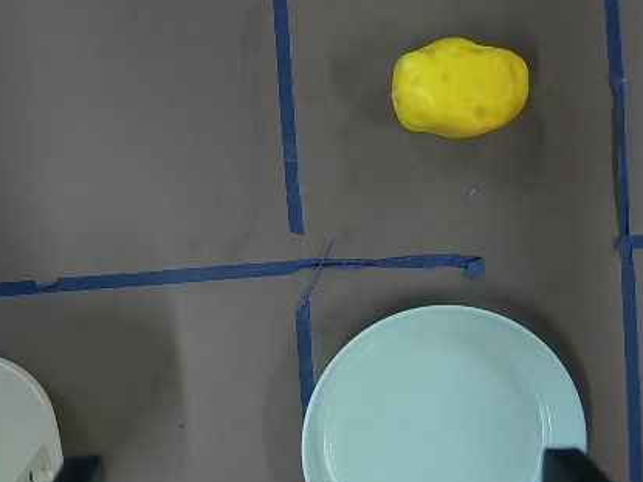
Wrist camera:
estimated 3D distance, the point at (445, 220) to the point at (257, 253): 13.7 cm
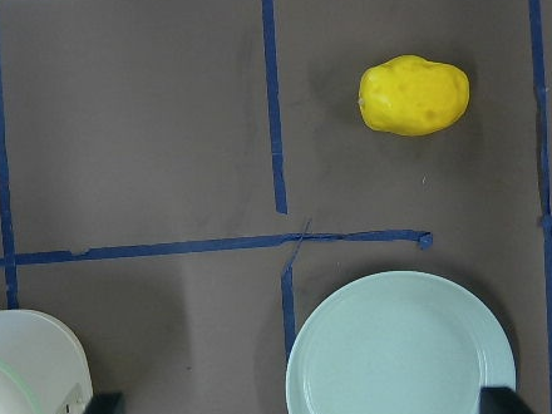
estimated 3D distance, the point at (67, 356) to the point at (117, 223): 12.0 cm
